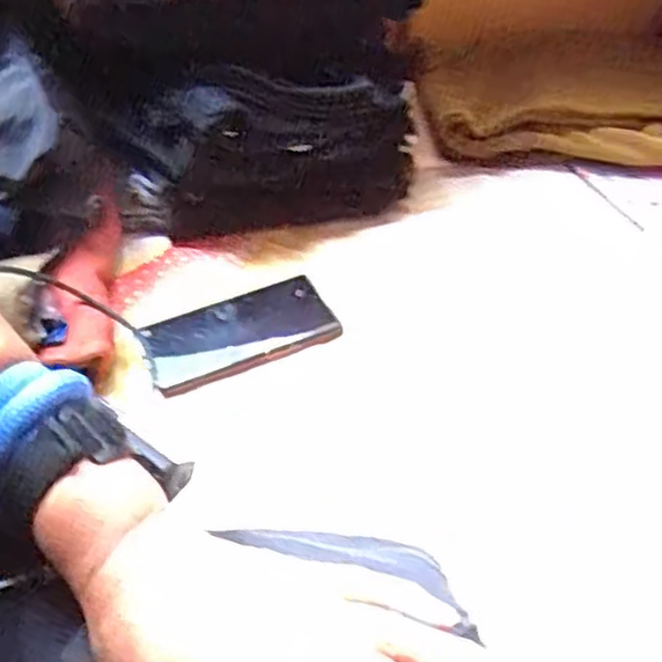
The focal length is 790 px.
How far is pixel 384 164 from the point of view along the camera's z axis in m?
0.746

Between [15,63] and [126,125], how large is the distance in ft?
0.349

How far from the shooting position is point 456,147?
81.4cm

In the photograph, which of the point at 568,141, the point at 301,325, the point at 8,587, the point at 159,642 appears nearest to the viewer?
the point at 159,642

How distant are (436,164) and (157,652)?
60.8 cm

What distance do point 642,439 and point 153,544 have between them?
0.465 metres

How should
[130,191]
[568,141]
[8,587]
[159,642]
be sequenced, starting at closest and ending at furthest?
[159,642] < [8,587] < [130,191] < [568,141]

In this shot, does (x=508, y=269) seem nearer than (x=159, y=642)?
No

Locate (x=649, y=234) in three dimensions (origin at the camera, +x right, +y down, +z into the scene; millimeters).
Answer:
(287, -88, 767)

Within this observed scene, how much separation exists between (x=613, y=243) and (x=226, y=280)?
1.155 feet

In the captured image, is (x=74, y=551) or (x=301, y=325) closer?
(x=74, y=551)

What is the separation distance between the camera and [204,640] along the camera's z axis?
12.32 inches

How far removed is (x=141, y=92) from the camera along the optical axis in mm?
670

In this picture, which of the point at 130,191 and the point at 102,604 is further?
the point at 130,191

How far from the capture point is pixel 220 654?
0.311m

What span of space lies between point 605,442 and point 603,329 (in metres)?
0.099

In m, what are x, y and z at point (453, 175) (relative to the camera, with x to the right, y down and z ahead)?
(0.118, -0.156, 0.814)

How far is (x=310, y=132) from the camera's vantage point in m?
0.697

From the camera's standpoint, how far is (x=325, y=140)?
70.1 centimetres

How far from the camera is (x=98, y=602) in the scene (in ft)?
1.035

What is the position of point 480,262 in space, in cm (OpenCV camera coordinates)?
(13.4, -6.3, 75.0)

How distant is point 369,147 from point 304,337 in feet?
0.644
